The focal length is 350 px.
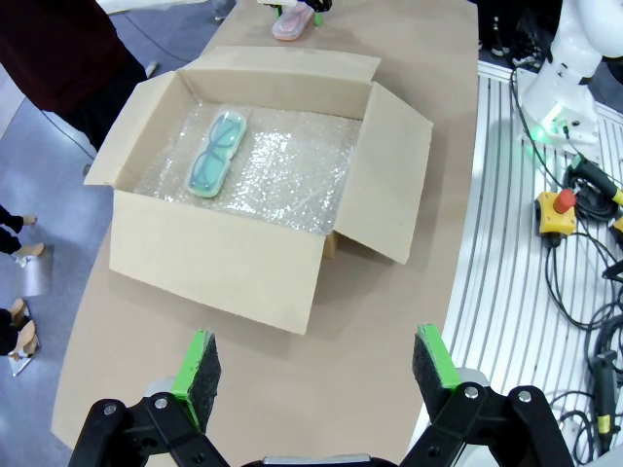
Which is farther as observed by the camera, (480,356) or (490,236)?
(490,236)

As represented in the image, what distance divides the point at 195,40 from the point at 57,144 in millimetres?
1162

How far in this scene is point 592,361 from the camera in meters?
0.536

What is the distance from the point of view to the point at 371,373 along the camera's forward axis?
0.463 m

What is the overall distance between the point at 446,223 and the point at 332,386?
11.66 inches

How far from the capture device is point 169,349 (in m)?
0.504

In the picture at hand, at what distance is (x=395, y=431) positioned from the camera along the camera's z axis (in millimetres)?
433

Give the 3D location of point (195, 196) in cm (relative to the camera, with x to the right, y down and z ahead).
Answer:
(-20.9, -9.3, 56.7)

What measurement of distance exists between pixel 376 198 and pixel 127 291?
438mm

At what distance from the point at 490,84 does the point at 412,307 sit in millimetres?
659

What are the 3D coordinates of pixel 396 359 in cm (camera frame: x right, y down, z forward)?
(10.9, 15.1, 46.5)

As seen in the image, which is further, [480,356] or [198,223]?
[480,356]

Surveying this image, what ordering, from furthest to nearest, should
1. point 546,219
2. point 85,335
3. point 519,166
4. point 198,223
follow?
point 519,166
point 546,219
point 85,335
point 198,223

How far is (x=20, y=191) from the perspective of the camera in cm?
178.3

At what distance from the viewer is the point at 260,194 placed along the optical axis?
0.555 metres

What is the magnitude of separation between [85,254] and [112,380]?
138.7 cm

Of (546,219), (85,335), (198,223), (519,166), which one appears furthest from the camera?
(519,166)

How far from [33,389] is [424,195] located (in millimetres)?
2129

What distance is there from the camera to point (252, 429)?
0.455m

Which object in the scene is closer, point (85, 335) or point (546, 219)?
point (85, 335)

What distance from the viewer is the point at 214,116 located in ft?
2.031

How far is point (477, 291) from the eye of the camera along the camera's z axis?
24.46 inches

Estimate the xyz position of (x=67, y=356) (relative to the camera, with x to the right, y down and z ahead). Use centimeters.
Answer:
(-46.4, 19.6, 51.5)
